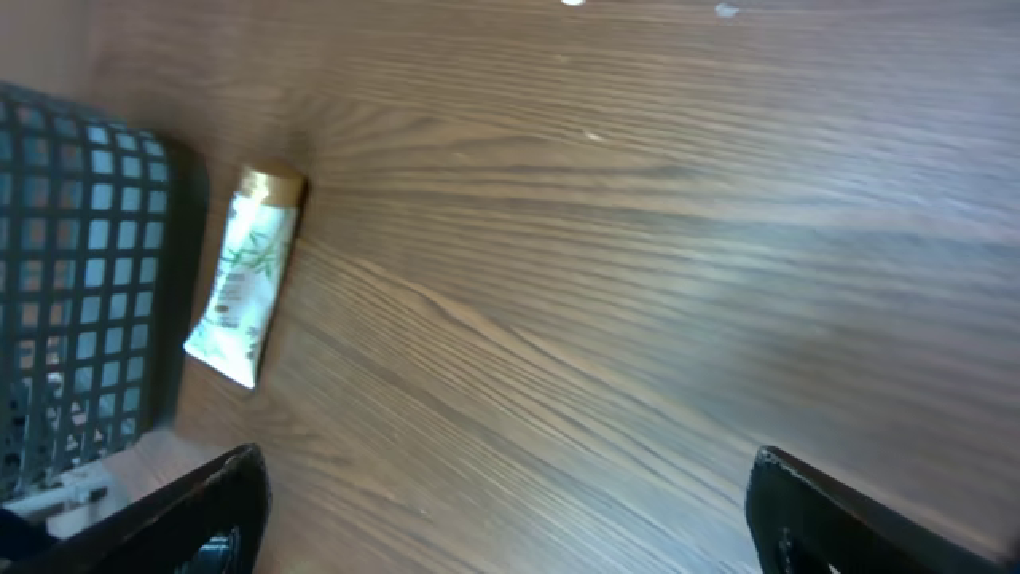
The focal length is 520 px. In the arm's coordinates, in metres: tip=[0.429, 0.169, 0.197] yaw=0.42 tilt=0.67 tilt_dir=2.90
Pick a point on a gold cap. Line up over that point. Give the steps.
Gold cap: at (271, 180)
Spot straight below the gripper: (714, 340)
Offset right in the picture ≈ -0.330 m
Offset up in the picture ≈ 0.104 m
Picture right, in the arm's axes = (cos(yaw), sin(yaw)) = (cos(0.42), sin(0.42)) = (0.913, 0.408)
Picture up, in the arm's axes = (-sin(yaw), cos(yaw)) = (-0.408, 0.913)
Move = offset right × picture right + offset up × picture up = -0.330 × (0.913, 0.408) + 0.104 × (-0.408, 0.913) = (-0.344, -0.040) m
Goal = tip + move = (0.429, 0.169) + (-0.344, -0.040) = (0.085, 0.129) m
Length of the move = √((-0.344)² + (-0.040)²) = 0.346 m
Already lined up (within 0.02 m)? 0.346 ≥ 0.02, so no
